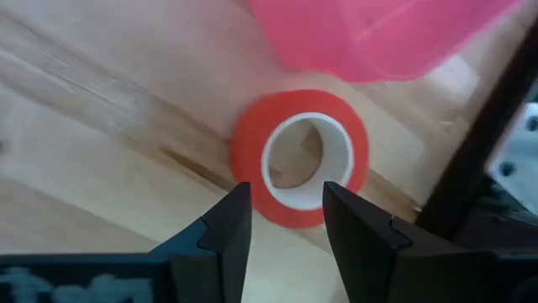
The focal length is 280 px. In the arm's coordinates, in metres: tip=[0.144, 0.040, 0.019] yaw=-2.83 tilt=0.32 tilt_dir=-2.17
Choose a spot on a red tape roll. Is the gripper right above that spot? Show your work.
Red tape roll: pixel (299, 160)
Going straight down, the gripper lands at: (271, 175)
Gap right in the picture ≈ 0.016 m
Gap up in the picture ≈ 0.007 m
Picture right, in the arm's axes = (cos(yaw), sin(yaw)) = (cos(-2.83), sin(-2.83)) = (-0.952, -0.307)
Picture up, in the arm's axes = (-sin(yaw), cos(yaw)) = (0.307, -0.952)
Move = gap right × picture right + gap up × picture up = 0.016 × (-0.952, -0.307) + 0.007 × (0.307, -0.952) = (-0.013, -0.012) m
Target = tip + move = (0.144, 0.040) + (-0.013, -0.012) = (0.131, 0.028) m
Distance to move = √((-0.013)² + (-0.012)²) = 0.018 m
Lined up (within 0.02 m)? 0.018 < 0.02, so yes
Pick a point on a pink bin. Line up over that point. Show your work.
Pink bin: pixel (379, 34)
Going straight down, the gripper lands at: (271, 175)
Gap right in the picture ≈ 0.059 m
Gap up in the picture ≈ 0.073 m
Picture right, in the arm's axes = (cos(yaw), sin(yaw)) = (cos(-2.83), sin(-2.83)) = (-0.952, -0.307)
Picture up, in the arm's axes = (-sin(yaw), cos(yaw)) = (0.307, -0.952)
Move = gap right × picture right + gap up × picture up = 0.059 × (-0.952, -0.307) + 0.073 × (0.307, -0.952) = (-0.034, -0.088) m
Target = tip + move = (0.144, 0.040) + (-0.034, -0.088) = (0.110, -0.048) m
Distance to move = √((-0.034)² + (-0.088)²) = 0.094 m
Lined up before the move (within 0.02 m)? 0.094 ≥ 0.02, so no
